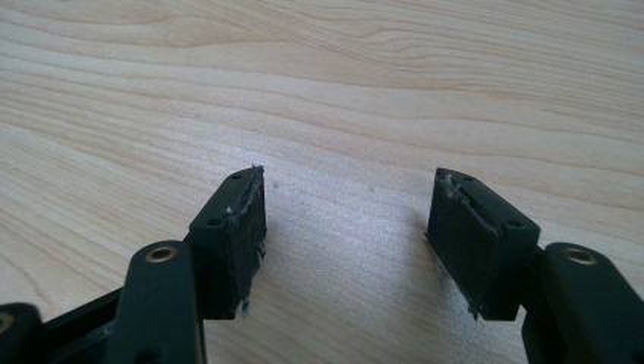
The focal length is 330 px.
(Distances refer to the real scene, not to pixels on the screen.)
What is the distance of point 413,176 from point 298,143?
4.5cm

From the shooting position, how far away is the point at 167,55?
150 mm

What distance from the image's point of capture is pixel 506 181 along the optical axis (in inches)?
4.68

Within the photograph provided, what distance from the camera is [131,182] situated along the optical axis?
0.117 metres

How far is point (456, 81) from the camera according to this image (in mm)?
143

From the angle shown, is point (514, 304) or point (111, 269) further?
point (111, 269)

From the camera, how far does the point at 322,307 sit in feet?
0.319

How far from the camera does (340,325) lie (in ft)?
0.311

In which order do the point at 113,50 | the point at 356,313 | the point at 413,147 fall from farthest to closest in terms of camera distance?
the point at 113,50 > the point at 413,147 > the point at 356,313

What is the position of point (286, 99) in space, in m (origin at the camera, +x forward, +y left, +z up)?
(0.137, 0.015, 0.034)

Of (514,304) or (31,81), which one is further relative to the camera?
(31,81)

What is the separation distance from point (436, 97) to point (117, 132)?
0.425 feet

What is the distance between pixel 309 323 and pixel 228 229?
4.5cm

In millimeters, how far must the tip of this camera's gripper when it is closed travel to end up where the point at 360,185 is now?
9

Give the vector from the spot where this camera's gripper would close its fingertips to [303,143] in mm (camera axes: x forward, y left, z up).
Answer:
(14, 16, 21)

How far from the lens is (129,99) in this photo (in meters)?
0.137

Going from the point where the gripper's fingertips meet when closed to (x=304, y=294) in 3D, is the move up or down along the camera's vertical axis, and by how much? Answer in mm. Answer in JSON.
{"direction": "down", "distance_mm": 27}

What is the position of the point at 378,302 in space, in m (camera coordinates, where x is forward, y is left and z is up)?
(0.098, -0.017, -0.036)

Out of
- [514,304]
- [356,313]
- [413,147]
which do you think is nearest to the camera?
[514,304]

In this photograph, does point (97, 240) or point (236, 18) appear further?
point (236, 18)

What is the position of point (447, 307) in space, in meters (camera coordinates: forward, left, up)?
(0.097, -0.037, -0.037)

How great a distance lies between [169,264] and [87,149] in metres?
0.093

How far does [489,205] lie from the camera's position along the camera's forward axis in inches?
2.86

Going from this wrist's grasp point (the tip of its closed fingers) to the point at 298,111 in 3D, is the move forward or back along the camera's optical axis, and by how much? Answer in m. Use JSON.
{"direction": "forward", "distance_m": 0.022}

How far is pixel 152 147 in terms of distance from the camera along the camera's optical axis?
0.125 m

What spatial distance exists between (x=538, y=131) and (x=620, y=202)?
0.037 m

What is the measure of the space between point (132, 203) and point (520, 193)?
13.5 cm
